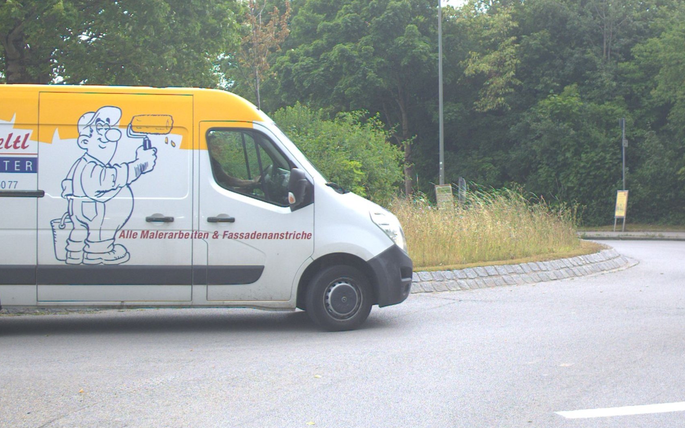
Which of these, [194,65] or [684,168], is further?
[684,168]

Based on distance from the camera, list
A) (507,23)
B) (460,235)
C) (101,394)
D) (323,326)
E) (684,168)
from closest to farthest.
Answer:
(101,394) → (323,326) → (460,235) → (684,168) → (507,23)

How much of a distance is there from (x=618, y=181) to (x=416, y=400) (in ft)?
114

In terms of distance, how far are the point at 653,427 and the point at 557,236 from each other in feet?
49.2

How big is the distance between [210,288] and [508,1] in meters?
37.0

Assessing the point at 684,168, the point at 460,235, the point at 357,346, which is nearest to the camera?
the point at 357,346

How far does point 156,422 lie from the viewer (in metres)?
8.86

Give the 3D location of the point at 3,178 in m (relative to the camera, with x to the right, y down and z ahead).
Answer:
(-3.22, -0.33, 13.23)

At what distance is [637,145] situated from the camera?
41.4m

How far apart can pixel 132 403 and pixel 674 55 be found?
34592 millimetres

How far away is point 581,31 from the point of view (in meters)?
46.5

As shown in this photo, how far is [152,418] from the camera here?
897cm

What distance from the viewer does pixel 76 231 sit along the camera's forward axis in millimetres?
13289

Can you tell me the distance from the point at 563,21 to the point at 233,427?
39.0 metres

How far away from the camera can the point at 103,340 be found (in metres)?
13.2

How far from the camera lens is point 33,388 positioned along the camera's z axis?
10329 mm

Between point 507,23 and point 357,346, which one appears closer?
point 357,346

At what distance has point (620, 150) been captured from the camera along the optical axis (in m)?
43.6

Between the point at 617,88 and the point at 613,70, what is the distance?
619 millimetres

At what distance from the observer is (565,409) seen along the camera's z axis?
9.32 meters

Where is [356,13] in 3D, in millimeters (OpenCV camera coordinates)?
(468, -6842, 47919)

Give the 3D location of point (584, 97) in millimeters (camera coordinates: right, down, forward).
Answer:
(7674, -3679, 44073)

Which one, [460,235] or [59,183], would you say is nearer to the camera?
[59,183]
